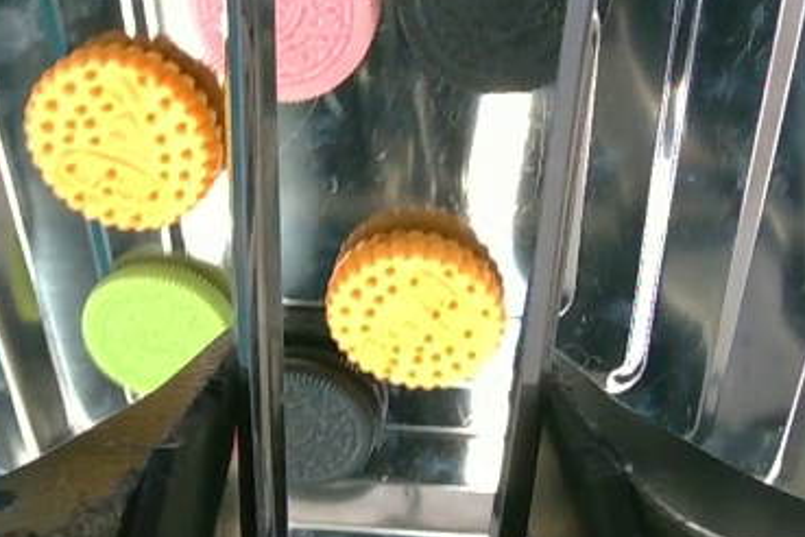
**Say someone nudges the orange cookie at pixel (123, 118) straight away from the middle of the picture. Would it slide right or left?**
left

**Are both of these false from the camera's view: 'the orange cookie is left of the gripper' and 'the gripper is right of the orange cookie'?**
no

